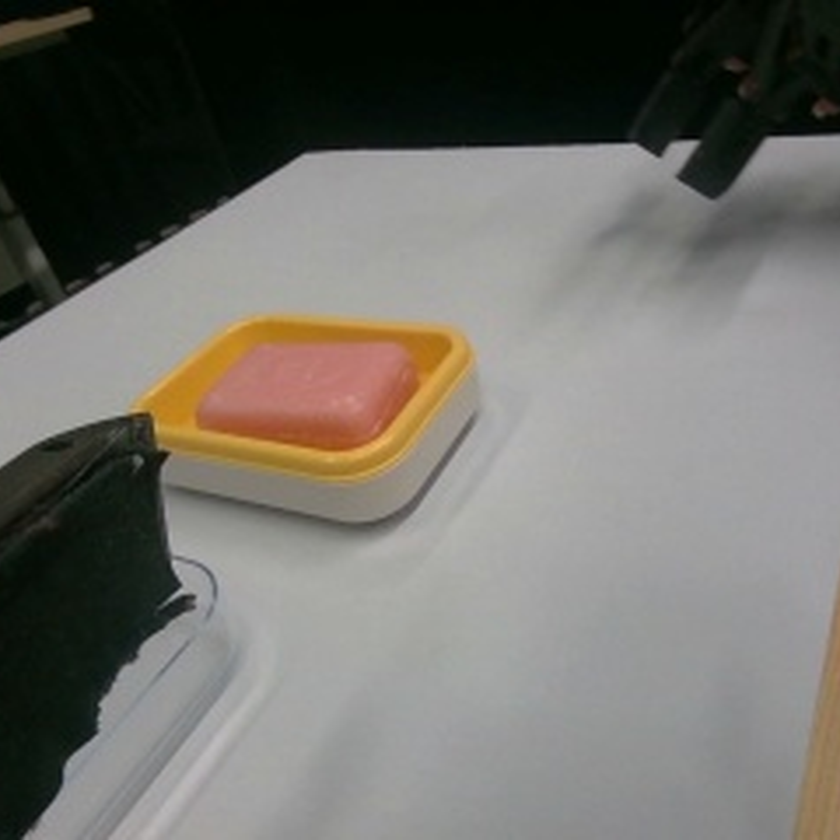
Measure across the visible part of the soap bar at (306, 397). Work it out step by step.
Actual span ~ 8.0 cm
Edges: (204, 397), (407, 397)
Span in pixels = 407 - 204 = 203 px
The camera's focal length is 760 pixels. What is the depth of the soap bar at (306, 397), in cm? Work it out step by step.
Depth = focal length * actual span / span in pixels = 760 * 8.0 / 203 = 30.0 cm
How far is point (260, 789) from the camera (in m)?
0.205
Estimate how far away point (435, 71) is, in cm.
111.0
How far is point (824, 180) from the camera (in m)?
0.457
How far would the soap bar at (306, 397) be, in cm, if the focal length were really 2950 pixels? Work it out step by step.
Depth = focal length * actual span / span in pixels = 2950 * 8.0 / 203 = 116.3 cm
